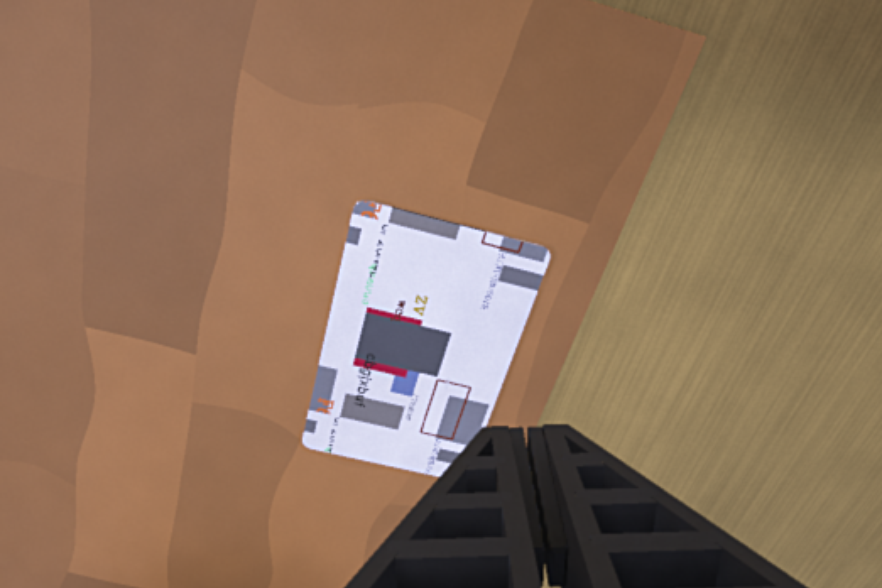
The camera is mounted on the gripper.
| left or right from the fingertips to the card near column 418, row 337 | left |
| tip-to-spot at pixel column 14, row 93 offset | left: 11.7 cm, up: 3.9 cm, forward: 8.8 cm |
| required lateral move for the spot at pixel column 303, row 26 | left |
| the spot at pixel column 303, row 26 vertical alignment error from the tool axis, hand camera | up: 5.4 cm |
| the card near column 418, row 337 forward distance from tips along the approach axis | 8.9 cm |
